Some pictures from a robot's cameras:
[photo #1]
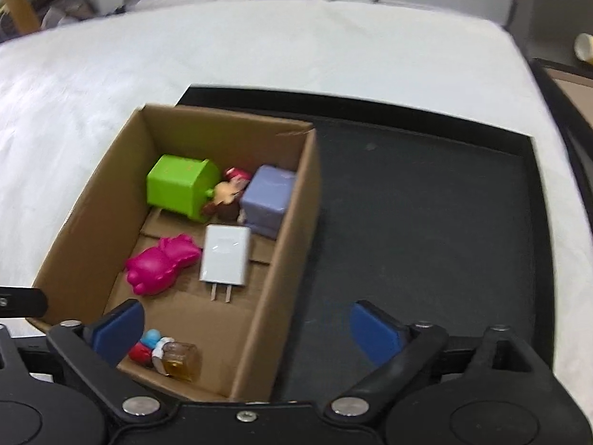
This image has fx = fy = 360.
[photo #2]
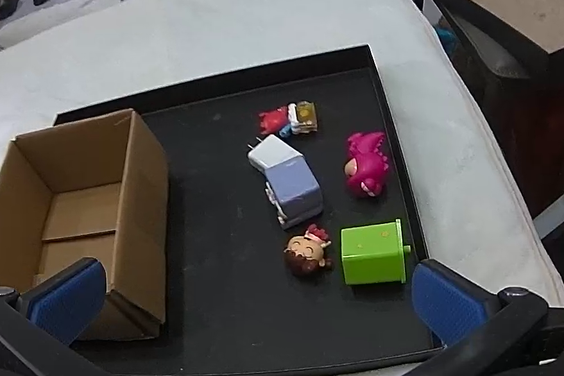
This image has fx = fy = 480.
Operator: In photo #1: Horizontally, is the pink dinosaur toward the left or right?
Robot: left
